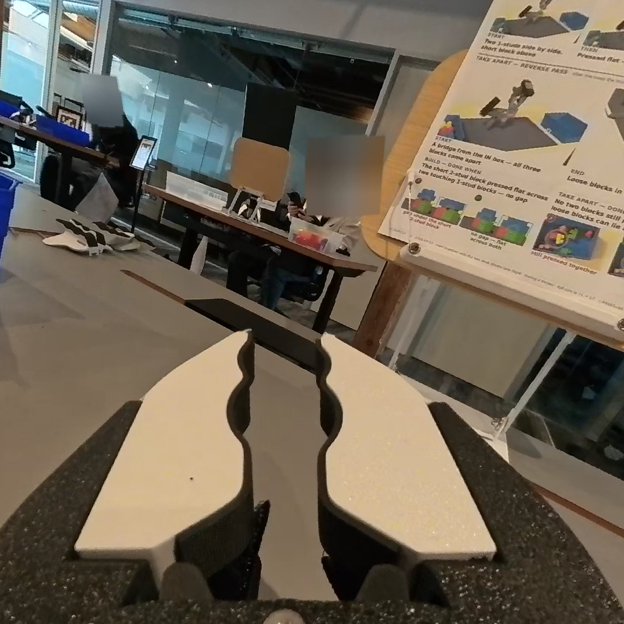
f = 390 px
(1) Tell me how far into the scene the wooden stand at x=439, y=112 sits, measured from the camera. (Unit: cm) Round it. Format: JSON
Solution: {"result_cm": 46}
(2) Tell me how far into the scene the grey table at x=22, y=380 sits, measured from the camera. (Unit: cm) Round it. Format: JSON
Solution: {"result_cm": 24}
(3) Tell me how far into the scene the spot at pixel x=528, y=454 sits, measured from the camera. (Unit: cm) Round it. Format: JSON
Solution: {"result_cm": 45}
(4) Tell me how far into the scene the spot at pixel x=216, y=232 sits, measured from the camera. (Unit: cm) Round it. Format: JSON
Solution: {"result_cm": 211}
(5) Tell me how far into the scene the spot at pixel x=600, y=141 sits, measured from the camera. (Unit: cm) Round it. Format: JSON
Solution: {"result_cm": 41}
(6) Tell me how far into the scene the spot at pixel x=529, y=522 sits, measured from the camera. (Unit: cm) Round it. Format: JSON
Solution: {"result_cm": 6}
